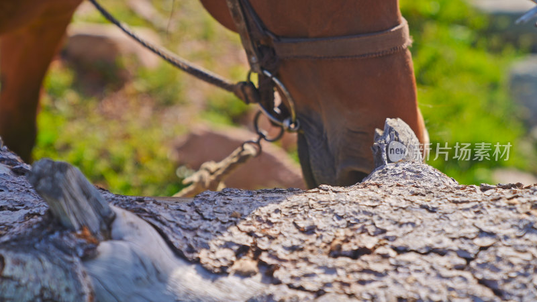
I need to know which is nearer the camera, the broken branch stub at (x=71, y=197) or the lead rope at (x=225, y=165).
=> The broken branch stub.
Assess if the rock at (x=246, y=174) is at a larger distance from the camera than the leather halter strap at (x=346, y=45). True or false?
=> True.
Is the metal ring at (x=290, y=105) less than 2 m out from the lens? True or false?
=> True.
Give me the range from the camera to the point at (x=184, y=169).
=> 1.65 m.
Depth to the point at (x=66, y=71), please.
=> 1.96 m.
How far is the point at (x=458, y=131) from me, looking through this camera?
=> 1.71 m.
